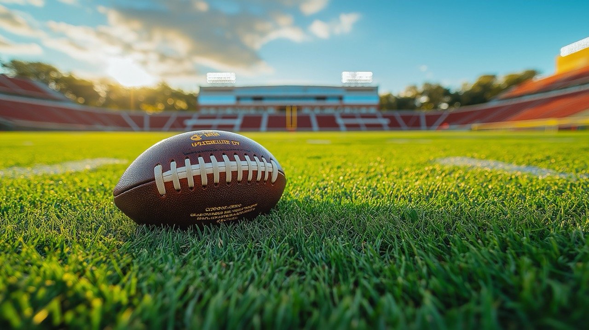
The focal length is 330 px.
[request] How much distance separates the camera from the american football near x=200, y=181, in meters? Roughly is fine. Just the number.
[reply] 0.47
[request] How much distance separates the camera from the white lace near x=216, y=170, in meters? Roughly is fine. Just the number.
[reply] 0.47
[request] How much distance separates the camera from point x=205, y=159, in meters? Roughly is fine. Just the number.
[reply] 0.48
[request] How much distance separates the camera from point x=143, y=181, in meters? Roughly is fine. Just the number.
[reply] 0.48
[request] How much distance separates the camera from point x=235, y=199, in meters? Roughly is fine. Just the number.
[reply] 0.49
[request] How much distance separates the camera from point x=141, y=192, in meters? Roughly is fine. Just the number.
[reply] 0.48
